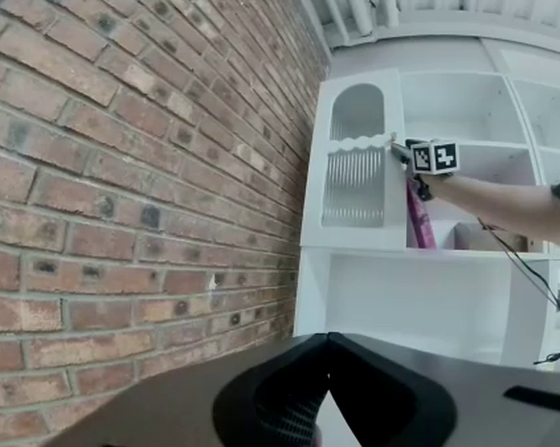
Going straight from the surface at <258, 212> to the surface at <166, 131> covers 33.4 cm.
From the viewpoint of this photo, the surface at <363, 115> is 58.7 cm away.
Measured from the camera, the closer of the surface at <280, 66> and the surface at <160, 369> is the surface at <160, 369>.
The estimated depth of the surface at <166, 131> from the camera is 37.6 cm.
